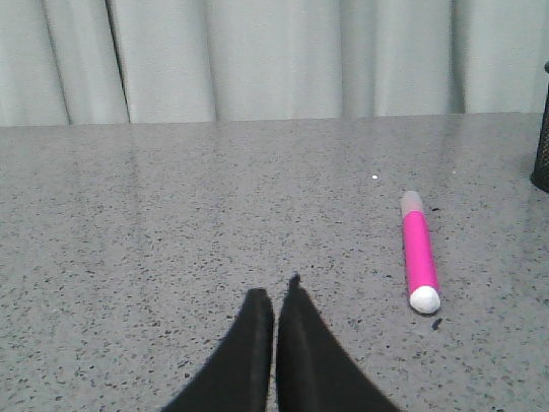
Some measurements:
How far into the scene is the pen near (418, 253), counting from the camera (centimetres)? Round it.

30

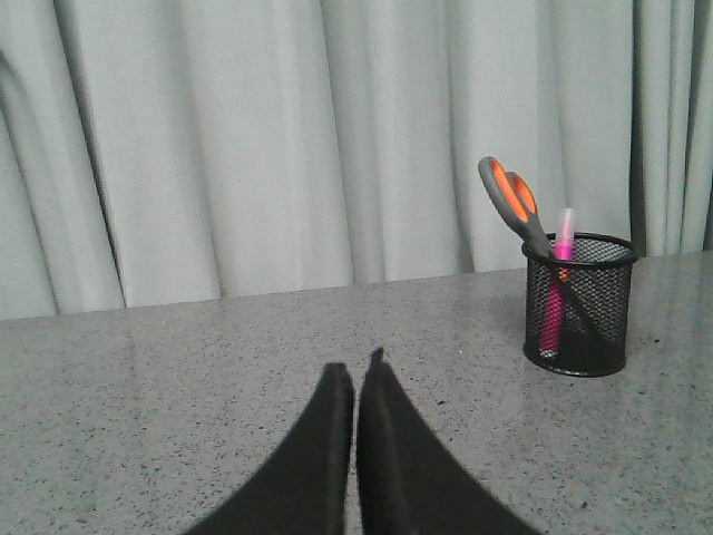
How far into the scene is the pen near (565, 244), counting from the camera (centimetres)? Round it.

47

